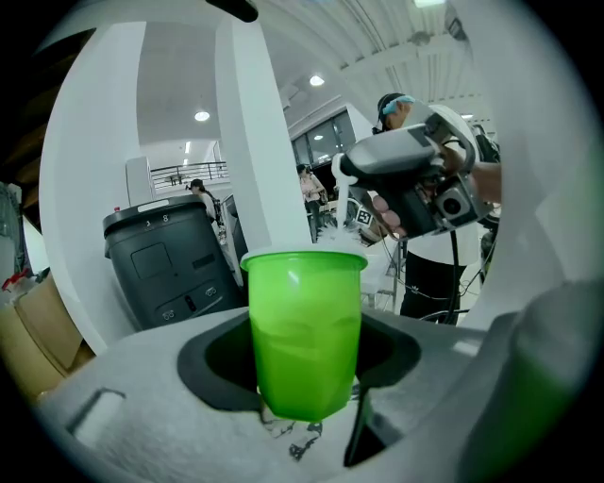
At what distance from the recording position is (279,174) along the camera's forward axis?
1.624ft

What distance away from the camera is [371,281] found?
0.526 meters

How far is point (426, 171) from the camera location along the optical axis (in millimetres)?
105

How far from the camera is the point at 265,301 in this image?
0.063 meters

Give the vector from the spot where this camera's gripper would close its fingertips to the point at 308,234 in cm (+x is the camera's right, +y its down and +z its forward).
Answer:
(1.5, -8.0, 50.0)

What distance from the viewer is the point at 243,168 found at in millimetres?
471

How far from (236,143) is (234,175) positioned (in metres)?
0.133

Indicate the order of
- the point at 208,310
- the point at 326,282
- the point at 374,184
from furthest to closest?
1. the point at 208,310
2. the point at 374,184
3. the point at 326,282

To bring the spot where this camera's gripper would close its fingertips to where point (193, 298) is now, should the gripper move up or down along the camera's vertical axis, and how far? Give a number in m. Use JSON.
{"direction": "down", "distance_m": 0.221}

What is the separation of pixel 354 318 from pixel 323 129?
599.2 centimetres

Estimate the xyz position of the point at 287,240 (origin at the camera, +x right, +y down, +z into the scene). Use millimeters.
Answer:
(-58, -2, 532)

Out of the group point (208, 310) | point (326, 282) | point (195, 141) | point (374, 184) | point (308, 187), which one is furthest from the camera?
point (195, 141)

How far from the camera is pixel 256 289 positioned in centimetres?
6.8

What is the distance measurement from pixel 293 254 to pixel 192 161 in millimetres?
5937

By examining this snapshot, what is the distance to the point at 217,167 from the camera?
13.050 ft

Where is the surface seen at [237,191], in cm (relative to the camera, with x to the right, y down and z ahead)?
(-28.1, -21.4, 56.5)

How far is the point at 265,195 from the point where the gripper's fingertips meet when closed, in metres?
0.430

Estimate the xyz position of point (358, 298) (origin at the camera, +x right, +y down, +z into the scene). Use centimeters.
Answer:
(2.9, 3.1, 7.0)

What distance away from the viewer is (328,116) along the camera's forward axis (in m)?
3.770

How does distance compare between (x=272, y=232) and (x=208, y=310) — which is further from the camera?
(x=208, y=310)

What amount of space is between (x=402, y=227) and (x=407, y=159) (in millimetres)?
66

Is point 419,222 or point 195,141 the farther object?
point 195,141

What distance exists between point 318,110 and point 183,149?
4.609m

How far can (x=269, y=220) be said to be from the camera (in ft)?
1.565

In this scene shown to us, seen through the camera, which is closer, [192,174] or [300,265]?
[300,265]

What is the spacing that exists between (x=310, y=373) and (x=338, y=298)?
0.039 meters

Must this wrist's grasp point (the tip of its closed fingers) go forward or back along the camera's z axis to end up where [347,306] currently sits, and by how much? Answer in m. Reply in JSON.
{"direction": "back", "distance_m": 0.047}
